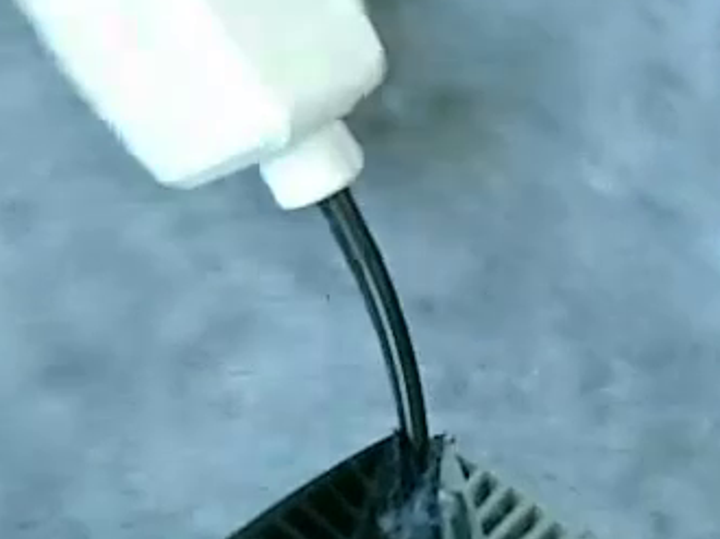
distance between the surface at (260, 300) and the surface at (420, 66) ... 0.040 m
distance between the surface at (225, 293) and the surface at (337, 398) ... 0.022 m
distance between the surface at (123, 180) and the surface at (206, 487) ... 0.049 m
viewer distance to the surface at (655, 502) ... 0.146 m
